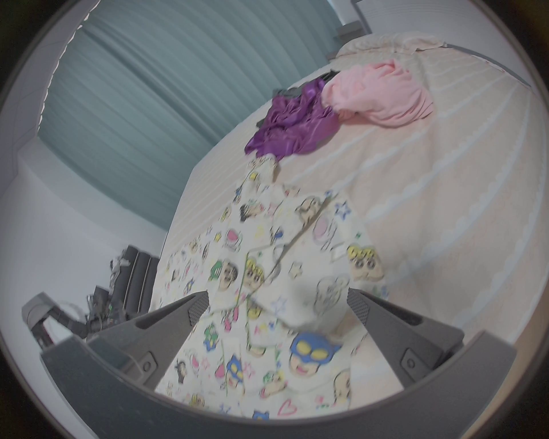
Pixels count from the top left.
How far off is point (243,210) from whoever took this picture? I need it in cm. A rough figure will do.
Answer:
I'd say 32 cm.
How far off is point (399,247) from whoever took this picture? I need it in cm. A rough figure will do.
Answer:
I'd say 13 cm.
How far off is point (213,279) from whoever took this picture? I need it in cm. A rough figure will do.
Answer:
I'd say 27 cm.
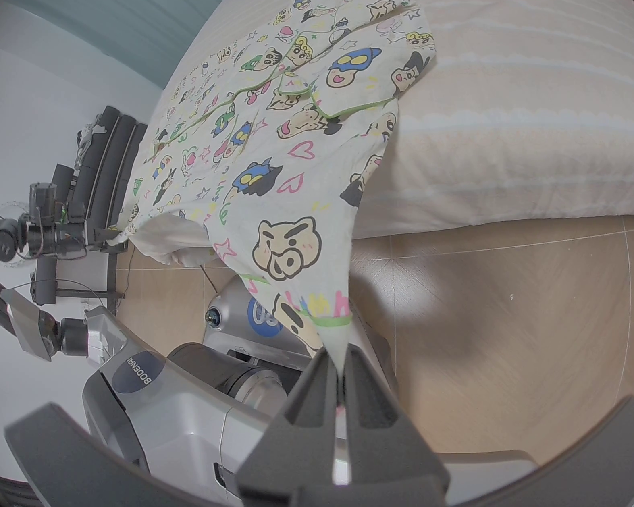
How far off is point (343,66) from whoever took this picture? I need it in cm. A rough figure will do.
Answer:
I'd say 15 cm.
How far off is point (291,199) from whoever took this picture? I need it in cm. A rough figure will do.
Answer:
I'd say 13 cm.
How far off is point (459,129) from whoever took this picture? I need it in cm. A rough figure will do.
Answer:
I'd say 14 cm.
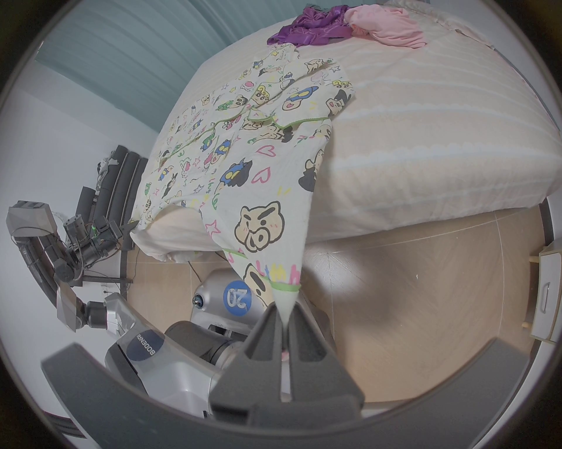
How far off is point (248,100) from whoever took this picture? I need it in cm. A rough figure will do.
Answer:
I'd say 27 cm.
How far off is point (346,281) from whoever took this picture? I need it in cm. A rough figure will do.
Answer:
I'd say 51 cm.
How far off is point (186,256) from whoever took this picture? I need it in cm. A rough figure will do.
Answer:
I'd say 62 cm.
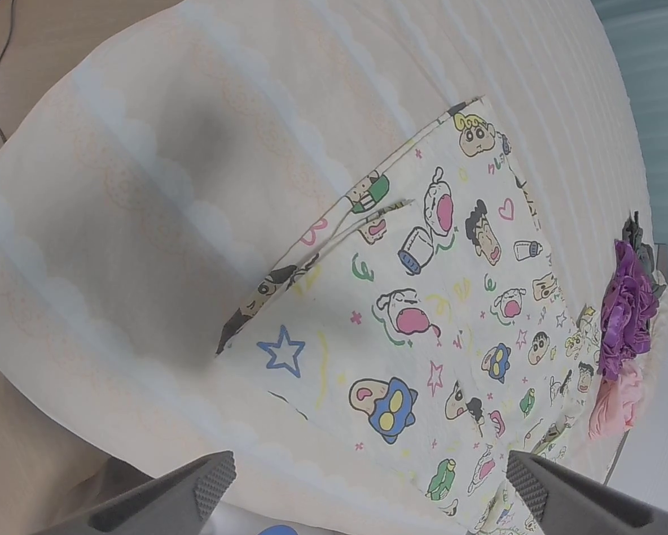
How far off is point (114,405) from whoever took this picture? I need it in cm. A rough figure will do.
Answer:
I'd say 12 cm.
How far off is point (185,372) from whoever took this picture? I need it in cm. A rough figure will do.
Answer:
I'd say 14 cm.
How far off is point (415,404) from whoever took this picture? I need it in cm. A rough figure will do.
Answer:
I'd say 19 cm.
